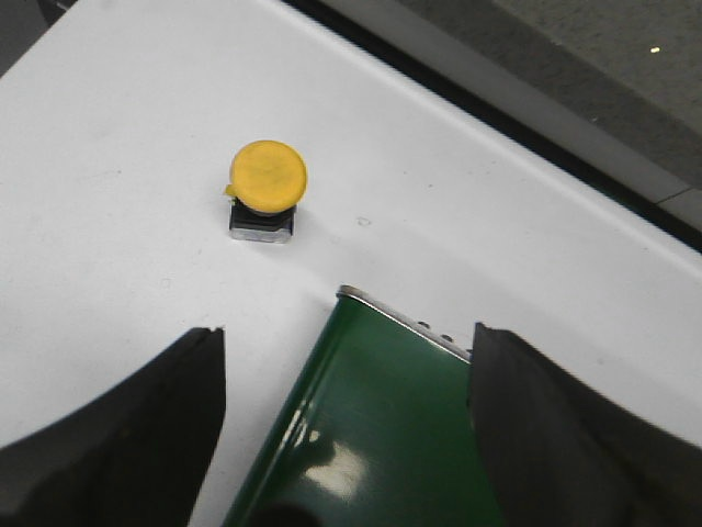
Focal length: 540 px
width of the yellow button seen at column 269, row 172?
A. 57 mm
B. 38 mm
B. 38 mm
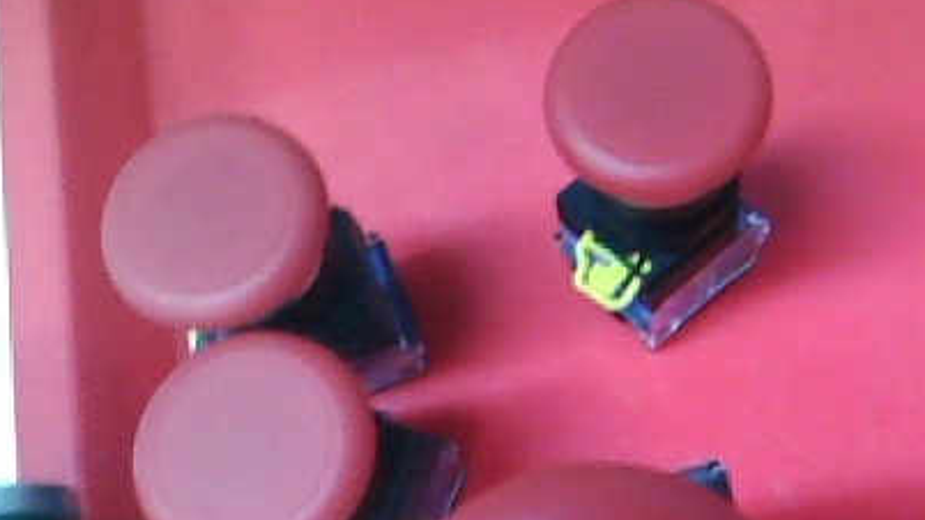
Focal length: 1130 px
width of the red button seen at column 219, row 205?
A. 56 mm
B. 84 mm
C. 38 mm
C. 38 mm
